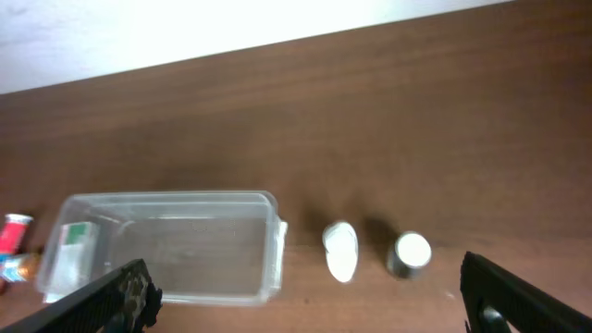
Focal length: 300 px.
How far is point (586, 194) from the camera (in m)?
0.386
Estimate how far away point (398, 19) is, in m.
0.562
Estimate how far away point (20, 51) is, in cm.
61.6
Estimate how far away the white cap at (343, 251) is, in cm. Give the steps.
Physical size ≈ 3.4 cm
Edge pixels: (326, 255), (357, 249)
Size in the image = √((357 - 326)² + (255 - 249)²) = 32 px
Depth = focal length × physical size / size in the image = 300 × 3.4 / 32 = 31.9 cm
